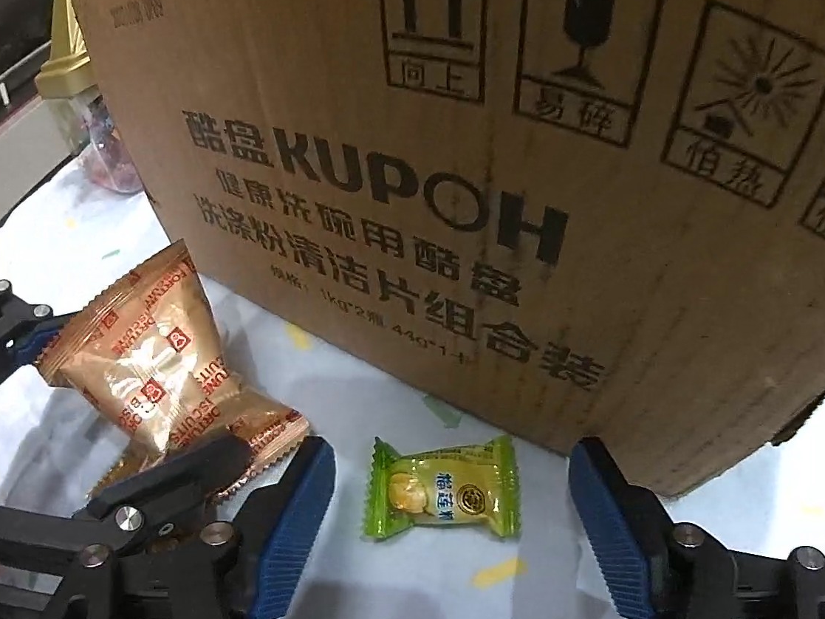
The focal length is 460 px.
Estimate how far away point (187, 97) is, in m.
0.092
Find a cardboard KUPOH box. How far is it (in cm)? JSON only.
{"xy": [607, 131], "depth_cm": 5.5}
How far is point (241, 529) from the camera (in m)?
0.076
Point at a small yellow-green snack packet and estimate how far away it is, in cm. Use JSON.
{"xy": [464, 484], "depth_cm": 12.4}
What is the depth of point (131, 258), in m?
0.200
